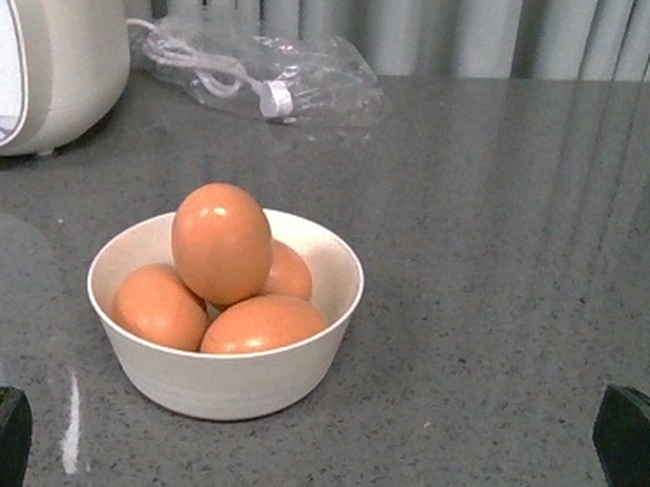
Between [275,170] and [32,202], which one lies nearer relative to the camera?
[32,202]

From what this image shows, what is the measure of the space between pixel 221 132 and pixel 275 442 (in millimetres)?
343

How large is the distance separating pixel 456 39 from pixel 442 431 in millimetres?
547

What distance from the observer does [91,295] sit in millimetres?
277

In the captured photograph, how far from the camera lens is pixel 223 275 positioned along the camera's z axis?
281mm

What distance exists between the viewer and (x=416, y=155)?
553 mm

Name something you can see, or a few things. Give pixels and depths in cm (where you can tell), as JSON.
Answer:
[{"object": "top egg", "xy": [223, 242], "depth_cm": 27.4}, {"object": "cable", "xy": [277, 98]}, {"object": "white bowl", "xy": [226, 363], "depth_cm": 25.6}]

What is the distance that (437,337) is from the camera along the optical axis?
0.350m

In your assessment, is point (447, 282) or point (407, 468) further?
point (447, 282)

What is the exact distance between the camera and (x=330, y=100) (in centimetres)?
58.7

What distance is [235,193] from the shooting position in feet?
0.928

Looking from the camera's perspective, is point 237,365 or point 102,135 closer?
point 237,365

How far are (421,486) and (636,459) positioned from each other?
0.185 metres

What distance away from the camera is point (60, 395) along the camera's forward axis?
0.293 m

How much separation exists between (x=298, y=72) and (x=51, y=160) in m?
0.214

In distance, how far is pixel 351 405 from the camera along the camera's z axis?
30.3 centimetres

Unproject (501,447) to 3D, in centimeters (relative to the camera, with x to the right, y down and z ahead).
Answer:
(7.1, 8.2, 29.0)

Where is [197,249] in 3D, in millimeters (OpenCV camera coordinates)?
(-51, 2, 275)
